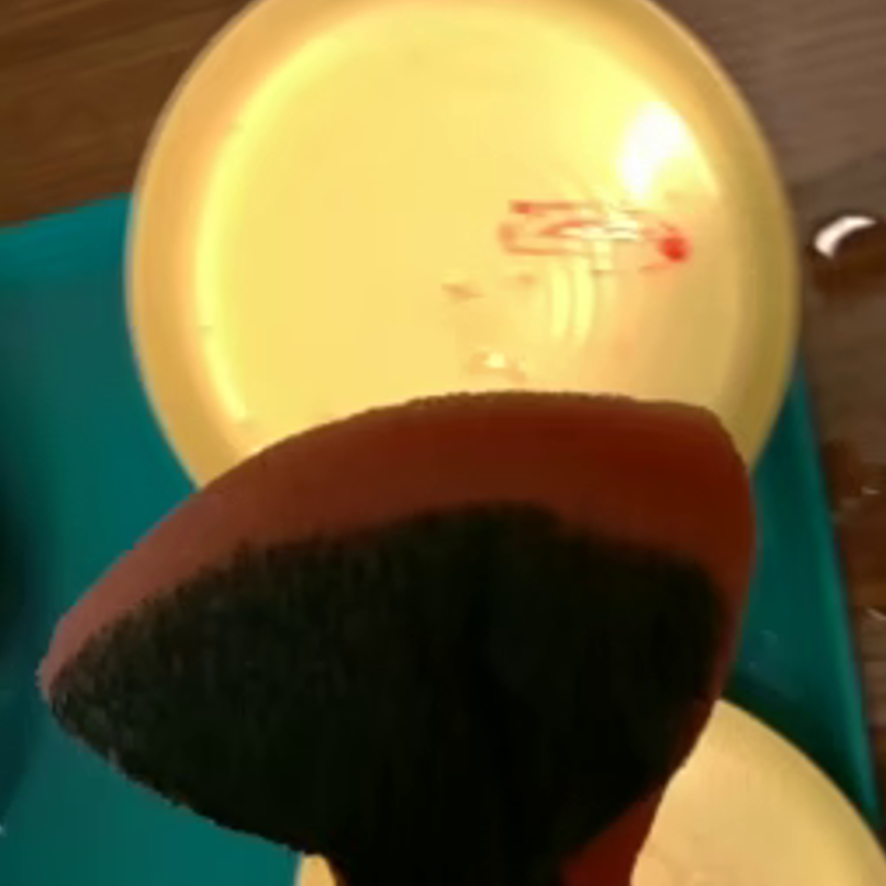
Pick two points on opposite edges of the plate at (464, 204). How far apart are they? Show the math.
Physical size ≈ 17.7 cm
Opposite edges: (134, 217), (777, 189)
Size in the image = √((777 − 134)² + (217 − 189)²) = 644 px
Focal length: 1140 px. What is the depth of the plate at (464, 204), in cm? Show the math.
Depth = focal length × physical size ÷ size in the image = 1140 × 17.7 ÷ 644 = 31.3 cm
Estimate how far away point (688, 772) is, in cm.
33.7
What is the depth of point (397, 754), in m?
0.089
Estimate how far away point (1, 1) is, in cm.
36.1
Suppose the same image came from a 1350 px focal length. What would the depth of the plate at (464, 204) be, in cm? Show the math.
Depth = focal length × physical size ÷ size in the image = 1350 × 17.7 ÷ 644 = 37.1 cm
